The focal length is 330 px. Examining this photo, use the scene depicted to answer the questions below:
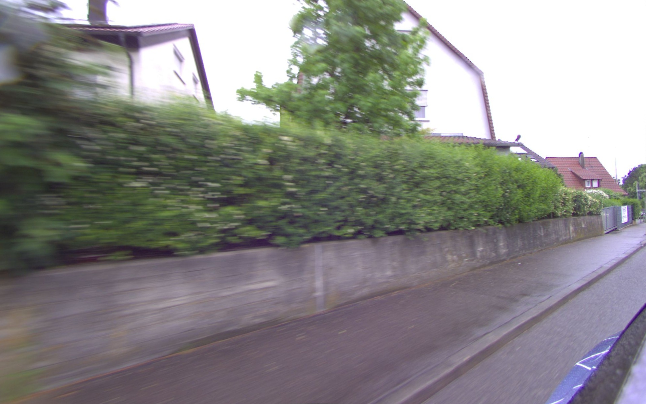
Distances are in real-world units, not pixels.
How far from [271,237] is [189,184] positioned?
1243 mm

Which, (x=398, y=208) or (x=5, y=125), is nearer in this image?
(x=5, y=125)

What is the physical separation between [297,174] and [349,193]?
2.83 feet

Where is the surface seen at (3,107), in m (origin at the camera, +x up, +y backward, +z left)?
(0.59, -2.26, 2.14)

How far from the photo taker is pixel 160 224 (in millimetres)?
3018

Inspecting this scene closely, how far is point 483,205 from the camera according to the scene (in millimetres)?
7127

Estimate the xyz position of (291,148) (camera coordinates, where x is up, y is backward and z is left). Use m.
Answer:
(0.57, -3.94, 0.32)

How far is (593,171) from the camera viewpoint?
51.8 meters

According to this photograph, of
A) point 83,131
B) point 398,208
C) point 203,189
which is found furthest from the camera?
point 398,208

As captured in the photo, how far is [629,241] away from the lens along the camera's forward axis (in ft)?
39.5

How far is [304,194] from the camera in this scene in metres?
4.10

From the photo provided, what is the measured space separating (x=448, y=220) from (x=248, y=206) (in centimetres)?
410

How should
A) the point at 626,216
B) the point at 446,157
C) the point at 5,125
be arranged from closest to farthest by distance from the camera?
the point at 5,125, the point at 446,157, the point at 626,216

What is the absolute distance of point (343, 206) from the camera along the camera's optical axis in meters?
4.47

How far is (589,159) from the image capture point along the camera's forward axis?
54.1 metres

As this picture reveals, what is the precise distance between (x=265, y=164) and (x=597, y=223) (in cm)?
1670

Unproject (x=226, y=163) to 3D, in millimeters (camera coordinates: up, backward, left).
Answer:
(342, -3437, 951)

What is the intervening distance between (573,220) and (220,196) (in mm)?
13366

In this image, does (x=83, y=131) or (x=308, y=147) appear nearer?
(x=83, y=131)

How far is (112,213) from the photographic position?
282 cm

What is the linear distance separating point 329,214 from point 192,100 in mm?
2059

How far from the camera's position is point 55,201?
2.59 m

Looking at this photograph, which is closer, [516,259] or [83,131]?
[83,131]
